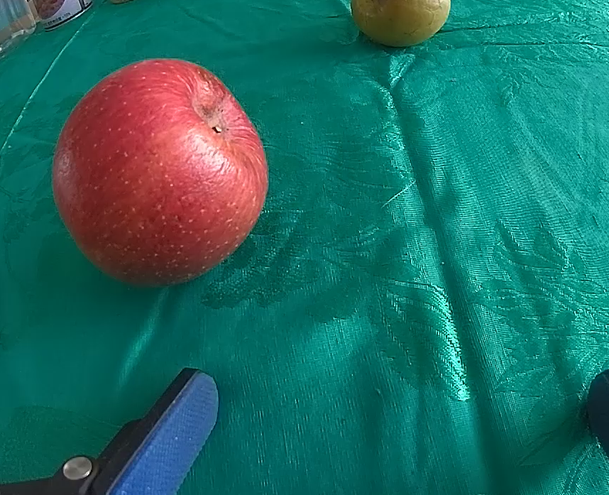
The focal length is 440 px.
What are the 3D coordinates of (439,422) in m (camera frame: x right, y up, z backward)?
(0.033, -0.045, -0.102)

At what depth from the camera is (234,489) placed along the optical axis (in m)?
0.10

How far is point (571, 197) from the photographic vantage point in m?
0.14

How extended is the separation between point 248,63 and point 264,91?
0.03 meters

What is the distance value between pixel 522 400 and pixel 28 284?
186 millimetres

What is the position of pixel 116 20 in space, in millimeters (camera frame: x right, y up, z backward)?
(-177, 195, -326)

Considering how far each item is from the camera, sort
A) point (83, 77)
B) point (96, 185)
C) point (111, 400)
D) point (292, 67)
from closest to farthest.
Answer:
point (96, 185), point (111, 400), point (292, 67), point (83, 77)

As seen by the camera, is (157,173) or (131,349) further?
(131,349)

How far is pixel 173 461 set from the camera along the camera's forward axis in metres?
0.09

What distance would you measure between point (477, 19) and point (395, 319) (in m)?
0.20

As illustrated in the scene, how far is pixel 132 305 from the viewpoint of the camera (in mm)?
142

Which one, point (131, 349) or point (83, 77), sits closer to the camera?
point (131, 349)

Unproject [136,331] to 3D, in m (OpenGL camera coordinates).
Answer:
(-0.057, -0.027, -0.136)

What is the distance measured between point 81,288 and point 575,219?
0.18 metres

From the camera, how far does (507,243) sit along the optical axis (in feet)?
0.42

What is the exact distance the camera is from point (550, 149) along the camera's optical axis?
150 millimetres

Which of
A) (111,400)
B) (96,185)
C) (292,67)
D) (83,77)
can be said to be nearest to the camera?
(96,185)

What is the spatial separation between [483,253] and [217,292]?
0.281 feet

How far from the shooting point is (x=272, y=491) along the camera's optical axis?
0.328 ft

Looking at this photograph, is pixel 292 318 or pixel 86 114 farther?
pixel 292 318

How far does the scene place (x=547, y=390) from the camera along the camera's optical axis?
0.326ft

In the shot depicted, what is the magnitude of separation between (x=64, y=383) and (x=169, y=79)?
0.10 meters

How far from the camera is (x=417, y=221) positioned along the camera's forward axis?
0.14m
